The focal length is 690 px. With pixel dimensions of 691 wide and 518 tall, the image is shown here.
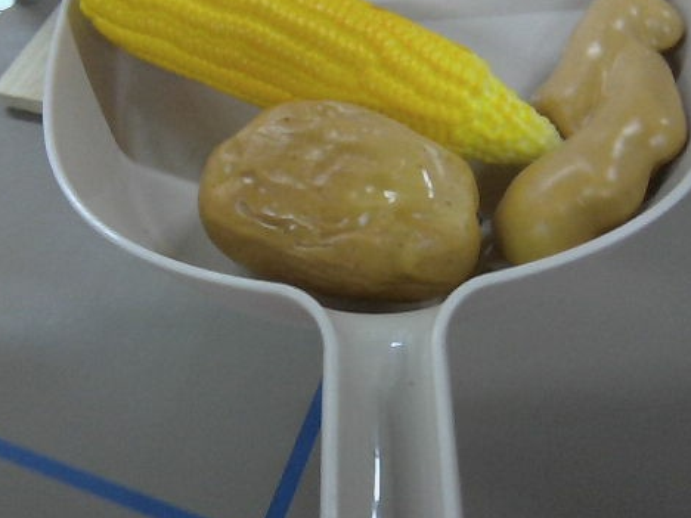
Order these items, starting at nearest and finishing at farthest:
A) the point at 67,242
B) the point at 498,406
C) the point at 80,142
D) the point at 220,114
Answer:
the point at 80,142, the point at 220,114, the point at 498,406, the point at 67,242

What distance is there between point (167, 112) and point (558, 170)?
132 mm

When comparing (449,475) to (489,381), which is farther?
(489,381)

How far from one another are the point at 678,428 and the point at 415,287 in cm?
22.8

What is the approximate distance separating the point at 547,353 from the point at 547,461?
60 millimetres

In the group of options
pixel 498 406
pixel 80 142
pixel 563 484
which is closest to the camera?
pixel 80 142

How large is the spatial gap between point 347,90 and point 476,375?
0.213 metres

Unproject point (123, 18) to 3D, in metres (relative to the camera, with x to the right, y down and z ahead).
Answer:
(-0.070, -0.075, 0.220)

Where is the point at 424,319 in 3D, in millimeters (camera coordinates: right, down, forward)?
(18, 14, 158)

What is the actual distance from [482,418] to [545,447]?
3.5 cm

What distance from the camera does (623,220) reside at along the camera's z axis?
0.622ft

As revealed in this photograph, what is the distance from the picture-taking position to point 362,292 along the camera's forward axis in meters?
0.190

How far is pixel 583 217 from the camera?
188 millimetres

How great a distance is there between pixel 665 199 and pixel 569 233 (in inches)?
1.03

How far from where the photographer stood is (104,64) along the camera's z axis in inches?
9.23

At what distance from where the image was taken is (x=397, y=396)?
0.154 meters

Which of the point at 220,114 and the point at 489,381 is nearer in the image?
the point at 220,114

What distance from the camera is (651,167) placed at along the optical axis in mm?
193

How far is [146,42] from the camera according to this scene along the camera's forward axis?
22.2 centimetres

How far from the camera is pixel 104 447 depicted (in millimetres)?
380

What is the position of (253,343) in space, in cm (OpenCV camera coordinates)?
(-5.4, 5.0, 40.3)

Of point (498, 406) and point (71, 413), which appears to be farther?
point (71, 413)

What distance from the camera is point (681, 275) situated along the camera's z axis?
0.388m
